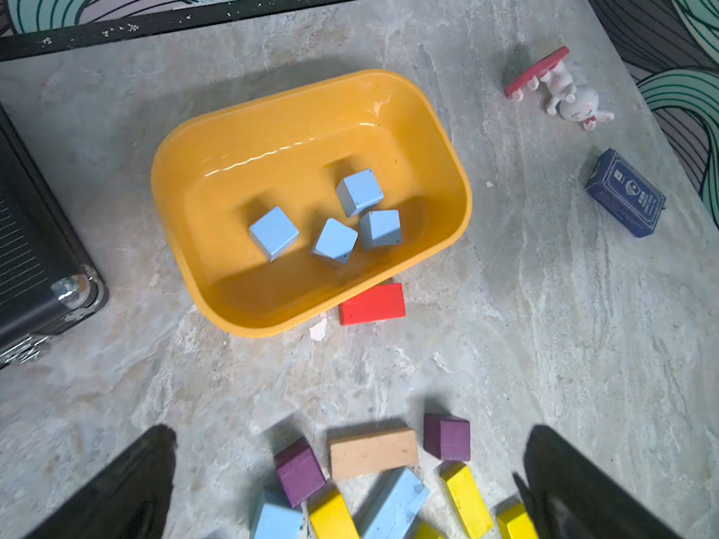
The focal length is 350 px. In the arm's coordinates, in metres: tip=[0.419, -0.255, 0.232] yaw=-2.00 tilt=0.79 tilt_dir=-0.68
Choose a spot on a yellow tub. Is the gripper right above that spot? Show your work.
Yellow tub: pixel (287, 124)
Going straight down, the gripper lands at: (286, 377)
Gap right in the image: about -0.010 m
Gap up in the image: about 0.208 m
Image right, in the arm's axes = (cos(yaw), sin(yaw)) = (cos(-2.00), sin(-2.00)) = (-0.416, -0.909)
Image up, in the arm's axes = (-sin(yaw), cos(yaw)) = (0.909, -0.416)
Move = gap right * image right + gap up * image up = -0.010 * (-0.416, -0.909) + 0.208 * (0.909, -0.416) = (0.193, -0.077) m
Target = tip + move = (0.419, -0.255) + (0.193, -0.077) = (0.612, -0.332) m
Distance to move = sqrt(0.193^2 + (-0.077)^2) = 0.208 m
Lined up (within 0.02 m)? 0.208 >= 0.02, so no
